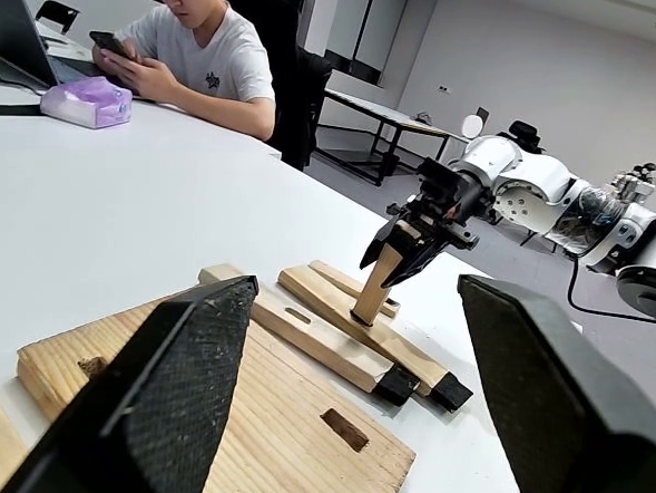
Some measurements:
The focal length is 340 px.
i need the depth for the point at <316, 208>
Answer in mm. 646 mm
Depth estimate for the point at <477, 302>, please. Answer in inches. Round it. 3 in
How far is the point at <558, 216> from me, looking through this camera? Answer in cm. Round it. 33 cm
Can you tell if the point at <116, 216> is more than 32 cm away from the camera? yes
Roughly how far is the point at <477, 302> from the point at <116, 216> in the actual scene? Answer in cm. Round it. 44 cm
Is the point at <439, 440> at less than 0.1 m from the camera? no
